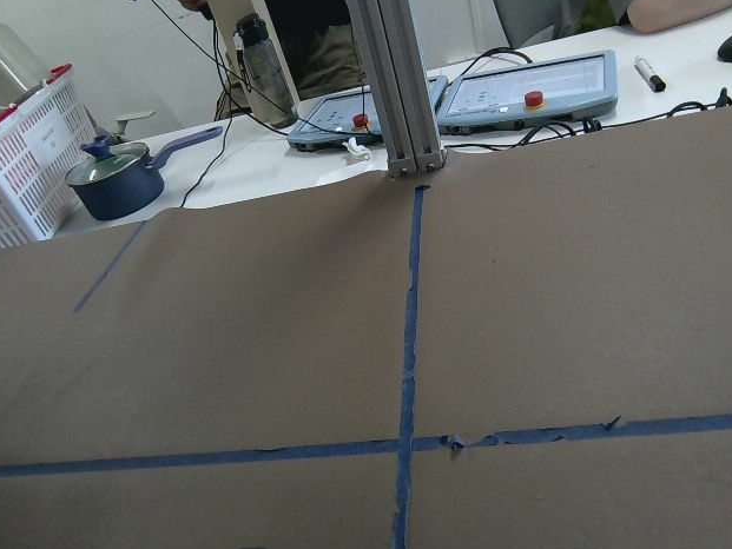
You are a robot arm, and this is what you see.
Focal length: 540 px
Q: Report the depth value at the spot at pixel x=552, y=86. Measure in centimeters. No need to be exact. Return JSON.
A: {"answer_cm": 94}
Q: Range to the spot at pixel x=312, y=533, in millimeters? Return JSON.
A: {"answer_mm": 335}
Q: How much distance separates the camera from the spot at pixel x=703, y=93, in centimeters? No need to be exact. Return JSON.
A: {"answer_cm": 84}
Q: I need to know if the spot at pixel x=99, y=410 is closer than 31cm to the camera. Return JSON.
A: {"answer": false}
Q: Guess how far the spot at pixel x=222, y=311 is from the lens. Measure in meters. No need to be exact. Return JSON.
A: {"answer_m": 0.55}
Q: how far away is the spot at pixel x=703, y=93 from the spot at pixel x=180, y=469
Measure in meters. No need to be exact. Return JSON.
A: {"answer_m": 0.90}
